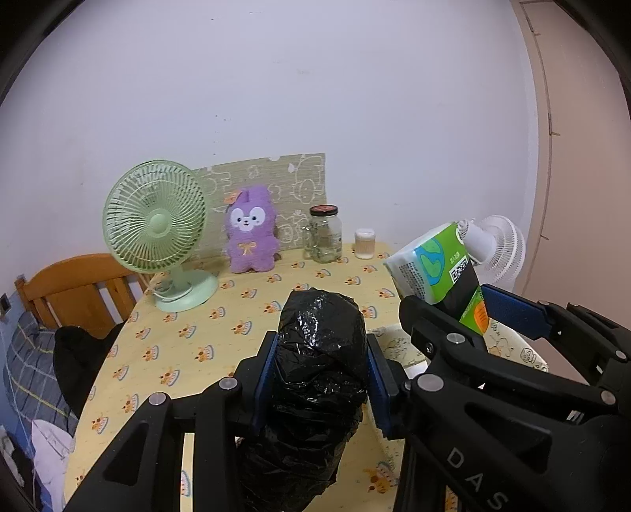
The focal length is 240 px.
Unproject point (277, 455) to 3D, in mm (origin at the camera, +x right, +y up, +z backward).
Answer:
(-16, -72, -76)

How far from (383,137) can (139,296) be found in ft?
3.087

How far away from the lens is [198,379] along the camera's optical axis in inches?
12.53

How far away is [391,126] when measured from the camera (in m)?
0.603

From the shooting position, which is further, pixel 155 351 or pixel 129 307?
pixel 129 307

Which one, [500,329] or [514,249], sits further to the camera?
[514,249]

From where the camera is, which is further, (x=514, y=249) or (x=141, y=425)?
(x=514, y=249)

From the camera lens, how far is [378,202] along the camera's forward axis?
28.05 inches

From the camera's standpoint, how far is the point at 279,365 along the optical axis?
8.8 cm

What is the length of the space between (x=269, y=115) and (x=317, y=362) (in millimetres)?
653

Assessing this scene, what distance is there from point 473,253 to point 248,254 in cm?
67.5

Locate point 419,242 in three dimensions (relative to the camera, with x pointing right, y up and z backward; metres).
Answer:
(0.048, 0.016, -0.108)

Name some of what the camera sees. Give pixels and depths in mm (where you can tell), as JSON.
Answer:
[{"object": "purple plush", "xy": [251, 232], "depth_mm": 575}, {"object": "white fan", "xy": [499, 252], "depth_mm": 620}, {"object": "wooden chair", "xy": [75, 288]}, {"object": "green fan", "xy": [156, 221], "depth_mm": 344}, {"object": "glass jar", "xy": [325, 234]}, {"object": "green tissue pack", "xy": [438, 272], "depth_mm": 106}]

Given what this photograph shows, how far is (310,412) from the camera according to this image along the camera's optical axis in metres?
0.084

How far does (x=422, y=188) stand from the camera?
0.714m

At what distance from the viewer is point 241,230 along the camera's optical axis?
0.575 meters

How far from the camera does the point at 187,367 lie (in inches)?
13.28

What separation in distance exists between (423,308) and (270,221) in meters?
0.546
